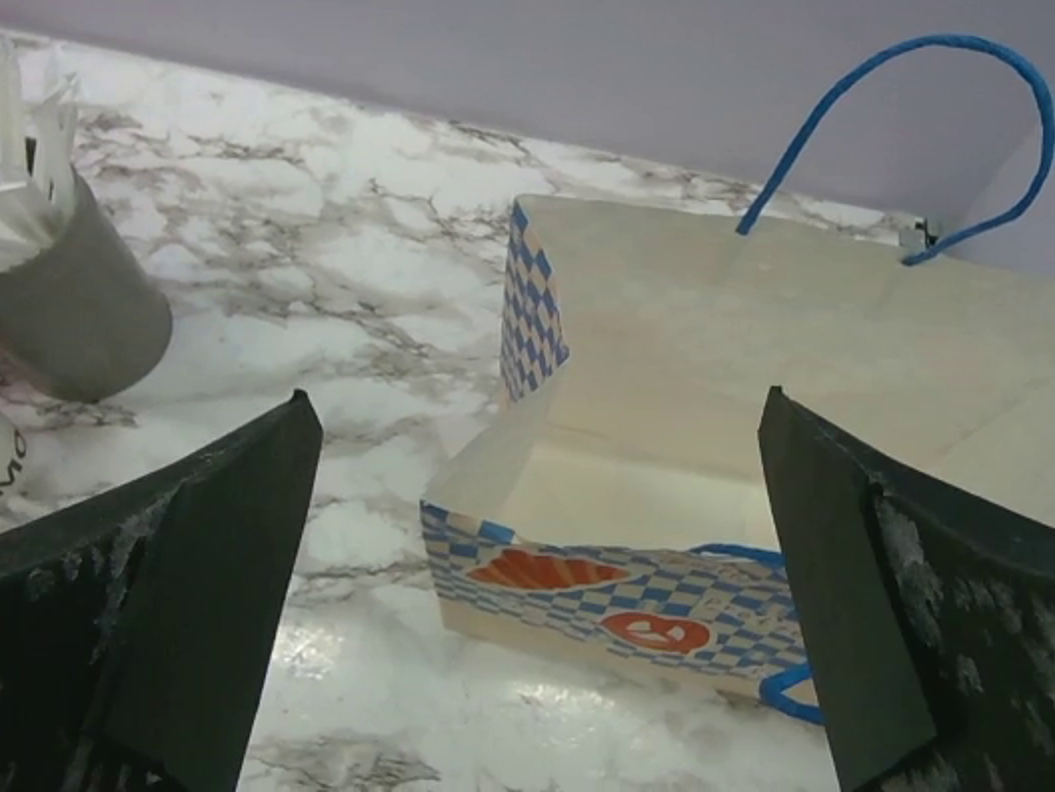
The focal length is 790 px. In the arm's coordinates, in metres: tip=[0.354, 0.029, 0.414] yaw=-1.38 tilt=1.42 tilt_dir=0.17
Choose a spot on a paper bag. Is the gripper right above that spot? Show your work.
Paper bag: at (654, 323)
Going straight down, the gripper lands at: (494, 681)
Gap right in the image ≈ 0.072 m
Gap up in the image ≈ 0.144 m
Image right, in the arm's axes = (cos(yaw), sin(yaw)) = (cos(-1.38), sin(-1.38)) = (0.190, -0.982)
Image up, in the arm's axes = (-sin(yaw), cos(yaw)) = (0.982, 0.190)
Move = gap right × image right + gap up × image up = 0.072 × (0.190, -0.982) + 0.144 × (0.982, 0.190) = (0.155, -0.043) m
Goal = tip + move = (0.354, 0.029) + (0.155, -0.043) = (0.509, -0.014) m
Distance to move = √(0.155² + (-0.043)²) = 0.161 m
Lined up (within 0.02 m)? 0.161 ≥ 0.02, so no
